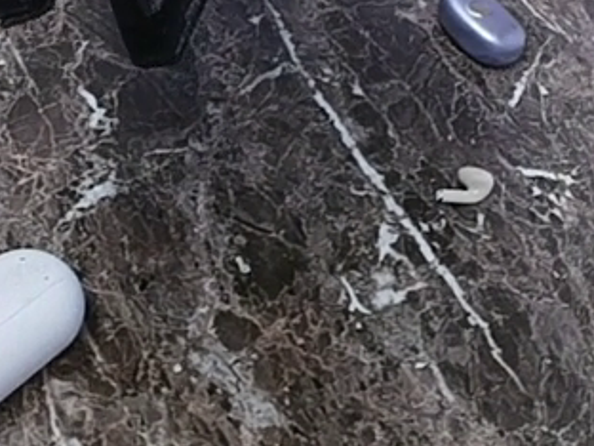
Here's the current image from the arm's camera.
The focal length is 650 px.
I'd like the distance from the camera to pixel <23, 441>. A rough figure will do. 188 mm.
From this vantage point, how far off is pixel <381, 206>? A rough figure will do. 292 mm.
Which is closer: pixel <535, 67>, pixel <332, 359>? Pixel <332, 359>.
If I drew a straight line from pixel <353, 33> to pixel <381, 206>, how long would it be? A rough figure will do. 129 mm.
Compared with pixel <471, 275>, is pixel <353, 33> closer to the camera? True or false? False.
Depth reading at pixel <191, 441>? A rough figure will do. 205 mm.
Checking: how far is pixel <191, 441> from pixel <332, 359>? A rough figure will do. 62 mm.
